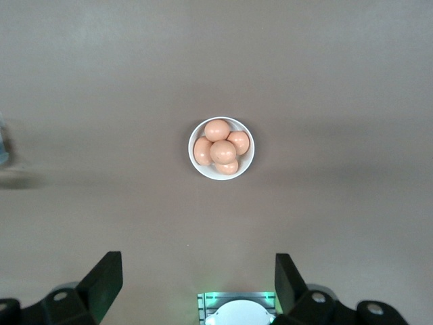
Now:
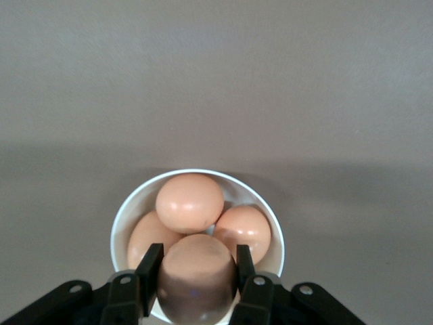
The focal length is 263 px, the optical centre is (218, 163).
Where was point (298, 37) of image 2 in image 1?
[254, 59]
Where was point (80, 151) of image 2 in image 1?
[166, 115]
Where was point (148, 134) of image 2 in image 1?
[195, 105]
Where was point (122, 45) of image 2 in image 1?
[181, 69]
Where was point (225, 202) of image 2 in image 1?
[230, 130]
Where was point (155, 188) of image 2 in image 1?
[202, 127]
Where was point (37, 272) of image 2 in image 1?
[149, 172]
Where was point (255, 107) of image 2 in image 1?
[239, 90]
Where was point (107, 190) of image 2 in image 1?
[179, 132]
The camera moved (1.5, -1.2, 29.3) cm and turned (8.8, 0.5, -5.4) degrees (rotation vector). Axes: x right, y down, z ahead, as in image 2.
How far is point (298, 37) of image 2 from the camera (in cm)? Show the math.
Same point in image 1: (254, 59)
Lens distortion: small
Corrected for the turn = (254, 59) rotated by (-8.8, -0.5, 5.4) degrees = (257, 107)
Disparity in y = 107 - 37 = 70 px
Pixels from centre = 107 - 163 = -56 px
Depth = (focal length × move down - pixels from centre × move ahead) / disparity = (263 × (-1.2) - (-56) × 29.3) / 70 = (-315.6 - (-1640.8)) / 70 = 1325.2 / 70 = 18.9 cm
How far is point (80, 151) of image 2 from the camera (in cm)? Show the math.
Same point in image 1: (166, 115)
Lens distortion: small
Corrected for the turn = (166, 115) rotated by (-8.8, -0.5, 5.4) degrees = (167, 151)
Disparity in x = 167 - 80 = 87 px
Pixels from centre = 167 - 218 = -51 px
Depth = (focal length × move right - pixels from centre × move ahead) / disparity = (263 × 1.5 - (-51) × 29.3) / 87 = (394.5 - (-1494.3)) / 87 = 1888.8 / 87 = 21.7 cm
